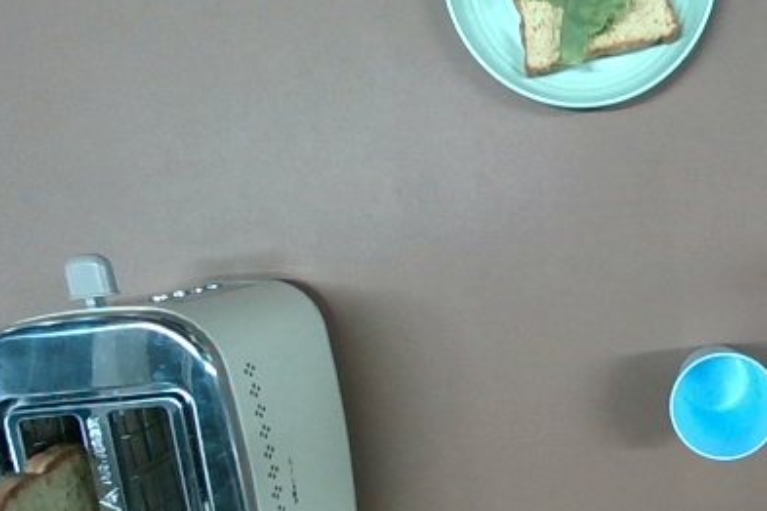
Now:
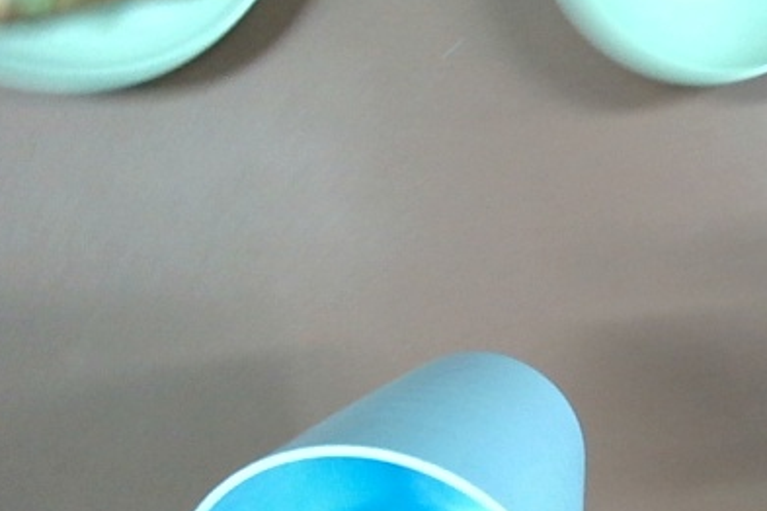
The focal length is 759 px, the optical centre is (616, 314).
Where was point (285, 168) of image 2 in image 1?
[682, 151]
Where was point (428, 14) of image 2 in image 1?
out of view
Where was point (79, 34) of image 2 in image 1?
[577, 74]
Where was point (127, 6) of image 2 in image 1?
[604, 58]
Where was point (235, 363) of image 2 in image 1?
[644, 269]
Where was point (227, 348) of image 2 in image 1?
[640, 259]
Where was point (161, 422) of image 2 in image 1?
[598, 304]
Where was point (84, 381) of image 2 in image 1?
[557, 278]
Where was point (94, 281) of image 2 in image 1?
[567, 218]
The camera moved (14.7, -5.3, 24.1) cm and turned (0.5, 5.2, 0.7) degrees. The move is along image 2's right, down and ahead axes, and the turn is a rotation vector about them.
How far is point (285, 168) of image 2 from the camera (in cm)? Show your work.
Match in image 1: (682, 151)
Lens distortion: small
Corrected for the turn = (682, 151) rotated by (-0.5, -5.2, -0.7) degrees = (611, 158)
Shift in x = 611 - 285 = 326 px
Pixels from centre = 611 - 616 = -5 px
Depth = (focal length × move right - pixels from centre × move ahead) / shift = (759 × 14.7 - (-5) × 24.1) / 326 = (11157.3 - (-120.5)) / 326 = 11277.8 / 326 = 34.6 cm
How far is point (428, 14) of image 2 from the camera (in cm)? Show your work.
Match in image 1: out of view, so can't triangulate
Estimated depth ≈ 34.1 cm
